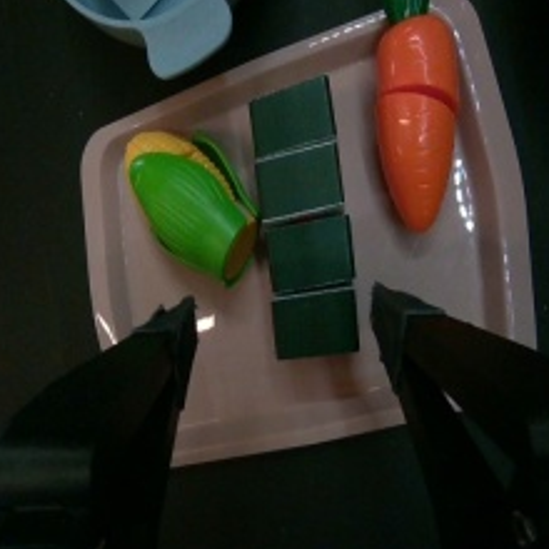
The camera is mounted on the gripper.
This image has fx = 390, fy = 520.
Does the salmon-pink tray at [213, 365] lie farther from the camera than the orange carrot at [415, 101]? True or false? True.
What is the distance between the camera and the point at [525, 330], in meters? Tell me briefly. The depth of the point at [525, 330] is 0.184 m.
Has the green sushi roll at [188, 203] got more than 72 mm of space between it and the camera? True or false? True.
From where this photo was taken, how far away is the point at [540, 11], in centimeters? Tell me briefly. The point at [540, 11] sits 19.2 cm from the camera.
